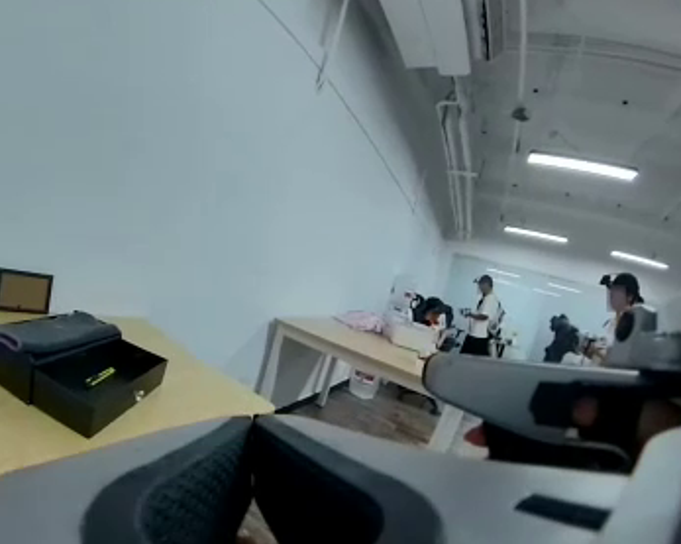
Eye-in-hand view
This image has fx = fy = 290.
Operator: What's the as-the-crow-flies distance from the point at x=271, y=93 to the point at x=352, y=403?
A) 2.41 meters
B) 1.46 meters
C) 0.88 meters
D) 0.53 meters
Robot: A)
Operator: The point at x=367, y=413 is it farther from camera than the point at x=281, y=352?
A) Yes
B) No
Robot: A)
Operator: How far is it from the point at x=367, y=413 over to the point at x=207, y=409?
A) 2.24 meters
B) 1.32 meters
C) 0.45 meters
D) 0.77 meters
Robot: A)
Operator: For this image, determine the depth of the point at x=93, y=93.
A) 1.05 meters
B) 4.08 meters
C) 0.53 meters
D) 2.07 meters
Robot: C)
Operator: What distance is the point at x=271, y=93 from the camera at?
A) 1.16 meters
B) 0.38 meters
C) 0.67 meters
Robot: A)
